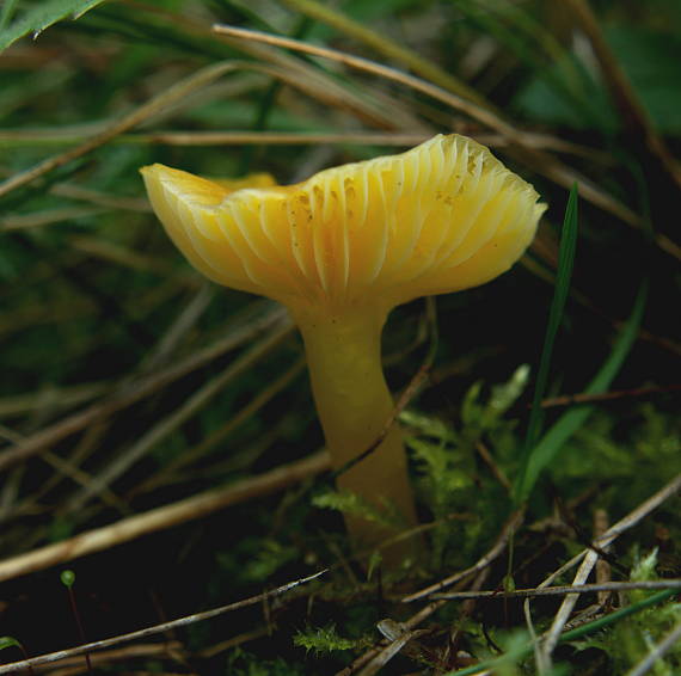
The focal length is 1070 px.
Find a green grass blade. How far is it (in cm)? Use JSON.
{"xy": [552, 327], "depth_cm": 10.3}
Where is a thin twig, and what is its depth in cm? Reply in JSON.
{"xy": [178, 416], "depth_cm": 14.4}
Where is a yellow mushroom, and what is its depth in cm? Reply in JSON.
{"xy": [356, 271], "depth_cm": 10.5}
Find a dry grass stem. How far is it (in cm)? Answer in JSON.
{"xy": [478, 564], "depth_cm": 10.9}
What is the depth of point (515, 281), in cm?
15.3
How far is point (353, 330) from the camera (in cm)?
11.1
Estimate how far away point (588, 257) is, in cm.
15.3
